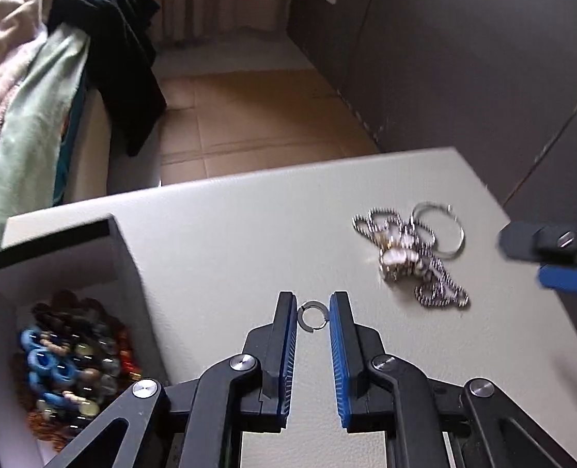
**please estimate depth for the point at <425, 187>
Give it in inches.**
about 10.3 in

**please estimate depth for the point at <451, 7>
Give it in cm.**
about 54.2 cm

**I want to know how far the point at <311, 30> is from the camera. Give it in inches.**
about 47.5 in

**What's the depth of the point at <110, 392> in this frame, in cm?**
about 11.6 cm

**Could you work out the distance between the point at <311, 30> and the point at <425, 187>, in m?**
about 1.280 m

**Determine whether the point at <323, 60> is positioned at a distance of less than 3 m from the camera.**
yes

